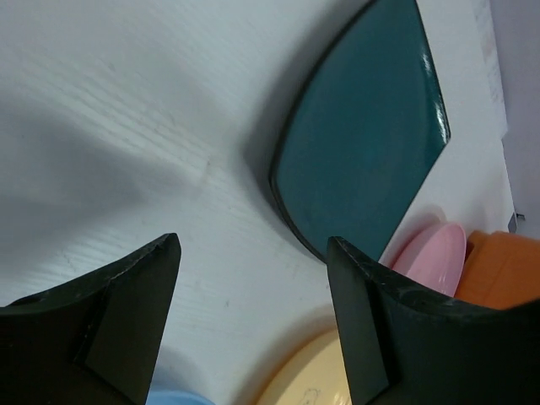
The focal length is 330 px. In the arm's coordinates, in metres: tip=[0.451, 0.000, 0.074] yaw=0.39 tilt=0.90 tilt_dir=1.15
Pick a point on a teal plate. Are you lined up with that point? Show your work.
Teal plate: pixel (364, 143)
Going straight down, the gripper lands at: (191, 214)
Error right in the image ≈ 0.137 m
Error up in the image ≈ 0.030 m
Image right, in the arm's axes = (cos(yaw), sin(yaw)) = (cos(0.39), sin(0.39)) = (0.925, 0.380)
Image up, in the arm's axes = (-sin(yaw), cos(yaw)) = (-0.380, 0.925)
Move = error right · image right + error up · image up = 0.137 · (0.925, 0.380) + 0.030 · (-0.380, 0.925) = (0.115, 0.080) m
New position = tip + move = (0.451, 0.000) + (0.115, 0.080) = (0.566, 0.080) m
Distance to move = √(0.115² + 0.080²) = 0.140 m
Lined up (within 0.02 m)? 0.140 ≥ 0.02, so no
